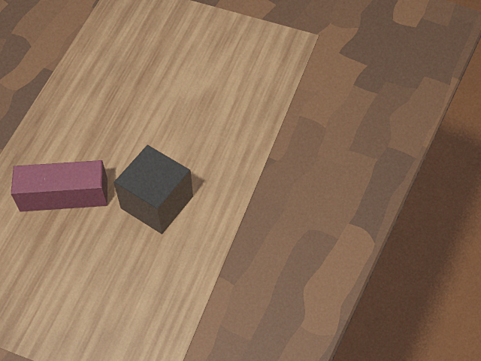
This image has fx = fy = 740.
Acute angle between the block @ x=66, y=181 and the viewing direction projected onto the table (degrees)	85
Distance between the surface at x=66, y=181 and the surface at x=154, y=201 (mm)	78
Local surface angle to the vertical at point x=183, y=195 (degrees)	0
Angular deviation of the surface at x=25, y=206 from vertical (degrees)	0
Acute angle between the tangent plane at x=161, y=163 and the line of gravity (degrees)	90
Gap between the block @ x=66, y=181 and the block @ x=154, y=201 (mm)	11
